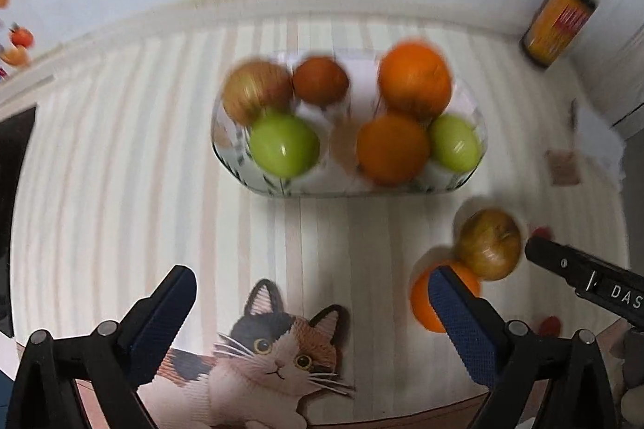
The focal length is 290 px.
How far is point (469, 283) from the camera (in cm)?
19.7
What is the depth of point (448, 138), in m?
0.221
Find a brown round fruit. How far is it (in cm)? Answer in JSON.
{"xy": [490, 243], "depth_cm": 19.7}
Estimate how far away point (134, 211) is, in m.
0.262
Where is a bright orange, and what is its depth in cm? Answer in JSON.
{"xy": [392, 146], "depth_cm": 22.0}
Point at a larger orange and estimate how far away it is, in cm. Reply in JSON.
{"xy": [415, 83], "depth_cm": 22.0}
